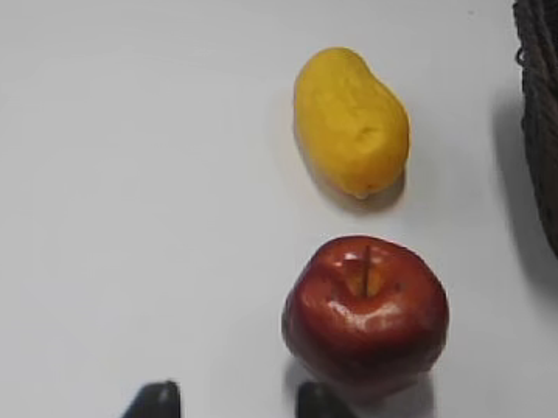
1. teleop here, will the red apple fit between the pads at 10 centimetres open? (yes/no)
Yes
2. Please tell me the depth of the red apple as seen from the camera. (Unit: cm) A rough figure will do.
About 32 centimetres
